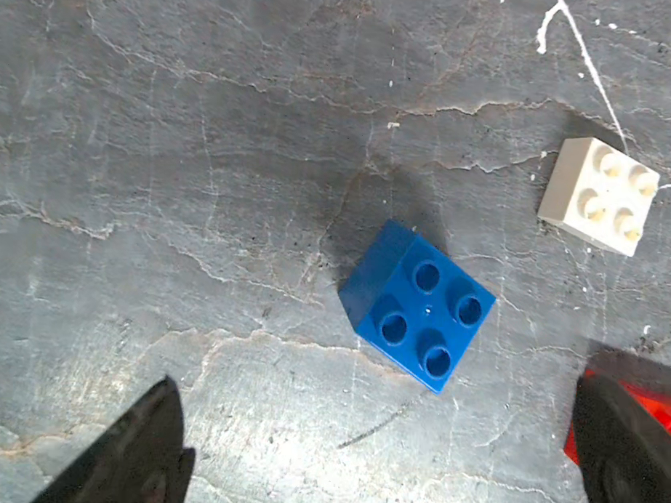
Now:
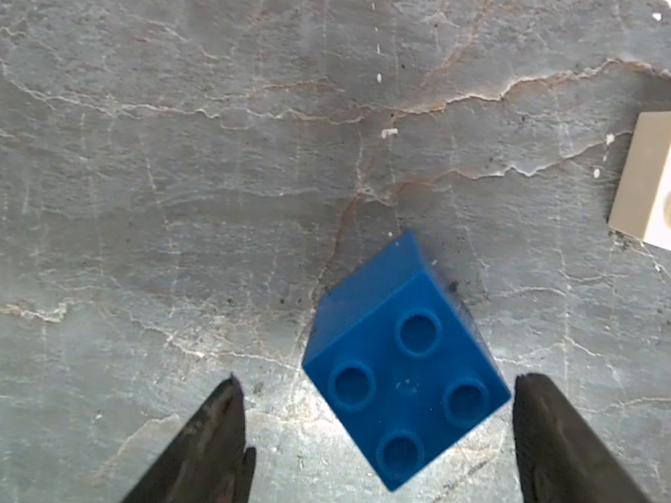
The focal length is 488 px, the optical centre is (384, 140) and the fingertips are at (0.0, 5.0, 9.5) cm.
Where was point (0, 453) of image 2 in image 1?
[28, 350]
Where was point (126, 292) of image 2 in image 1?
[168, 221]
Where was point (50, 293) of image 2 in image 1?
[100, 214]
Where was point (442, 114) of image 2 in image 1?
[432, 118]
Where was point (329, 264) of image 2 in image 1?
[336, 218]
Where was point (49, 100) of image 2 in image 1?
[127, 55]
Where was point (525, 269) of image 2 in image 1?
[478, 240]
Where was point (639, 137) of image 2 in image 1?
[563, 154]
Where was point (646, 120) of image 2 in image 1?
[569, 143]
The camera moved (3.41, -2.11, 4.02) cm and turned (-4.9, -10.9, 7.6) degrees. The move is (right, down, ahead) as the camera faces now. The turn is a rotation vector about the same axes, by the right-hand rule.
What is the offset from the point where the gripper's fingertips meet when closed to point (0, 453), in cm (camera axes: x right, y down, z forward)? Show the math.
Match in image 1: (28, 350)
Lens distortion: small
With the camera's turn undone = (28, 350) rotated by (4.9, 10.9, -7.6) degrees = (186, 317)
Shift in x = 186 - 0 = 186 px
Pixels from centre = 186 - 384 = -198 px
Depth = (focal length · move right - pixels from centre · move ahead) / shift = (488 · 3.41 - (-198) · 4.02) / 186 = (1664.08 - (-795.96)) / 186 = 2460.04 / 186 = 13.2 cm
Right of the camera ≈ -10.4 cm
Down from the camera ≈ 8.0 cm
Offset = (right, down, depth) - fingertips = (-10.4, 8.0, 13.2) - (0.0, 5.0, 9.5) = (-10.4, 3.0, 3.7) cm
Between the fingers? no
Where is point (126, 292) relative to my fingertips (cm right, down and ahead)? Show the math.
Match in image 1: (168, 221)
Lens distortion: small
With the camera's turn undone = (168, 221) rotated by (4.9, 10.9, -7.6) degrees = (282, 195)
Shift in x = 282 - 126 = 156 px
Pixels from centre = 282 - 384 = -102 px
Depth = (focal length · move right - pixels from centre · move ahead) / shift = (488 · 3.41 - (-102) · 4.02) / 156 = (1664.08 - (-410.04)) / 156 = 2074.12 / 156 = 13.3 cm
Right of the camera ≈ -7.0 cm
Down from the camera ≈ 3.9 cm
Offset = (right, down, depth) - fingertips = (-7.0, 3.9, 13.3) - (0.0, 5.0, 9.5) = (-7.0, -1.1, 3.8) cm
Between the fingers? no
